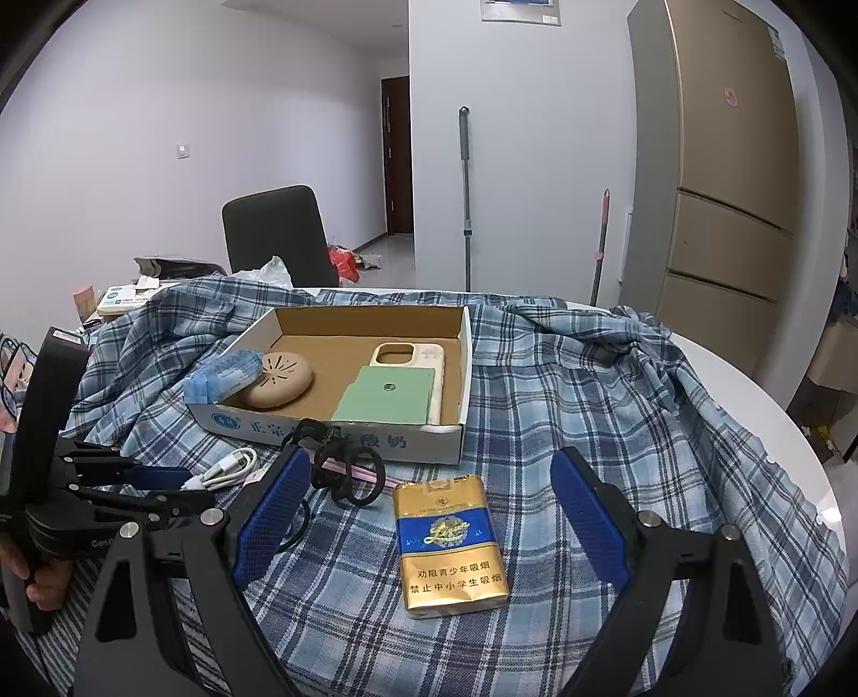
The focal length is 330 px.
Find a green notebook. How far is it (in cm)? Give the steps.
Pixel: (382, 395)
Opposite edges: (344, 393), (430, 396)
Span in pixels = sqrt((430 - 344)^2 + (396 - 393)^2) = 86 px
Physical span ≈ 7.1 cm
Distance = focal length * physical span / span in pixels = 330 * 7.1 / 86 = 27.2 cm
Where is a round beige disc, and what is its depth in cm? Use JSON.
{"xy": [287, 373], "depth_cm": 29.9}
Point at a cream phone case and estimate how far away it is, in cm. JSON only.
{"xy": [424, 354], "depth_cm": 32.9}
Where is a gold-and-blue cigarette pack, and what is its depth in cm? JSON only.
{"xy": [451, 567], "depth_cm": 14.6}
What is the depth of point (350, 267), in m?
2.60
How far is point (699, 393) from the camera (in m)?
0.21
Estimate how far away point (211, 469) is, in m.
0.20
